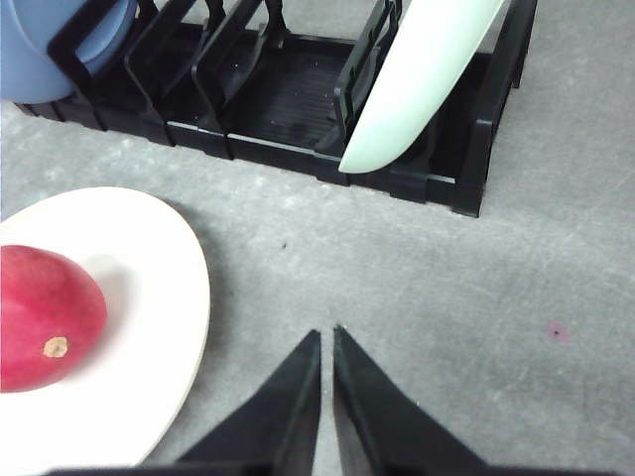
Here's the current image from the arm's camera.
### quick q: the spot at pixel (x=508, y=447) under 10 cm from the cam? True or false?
False

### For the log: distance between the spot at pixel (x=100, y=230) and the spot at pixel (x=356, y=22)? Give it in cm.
25.6

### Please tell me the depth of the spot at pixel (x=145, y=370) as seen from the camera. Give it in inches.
10.0

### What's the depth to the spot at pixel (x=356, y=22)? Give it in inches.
14.5

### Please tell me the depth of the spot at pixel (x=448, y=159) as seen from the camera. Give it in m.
0.258

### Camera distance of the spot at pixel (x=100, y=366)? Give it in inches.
10.5

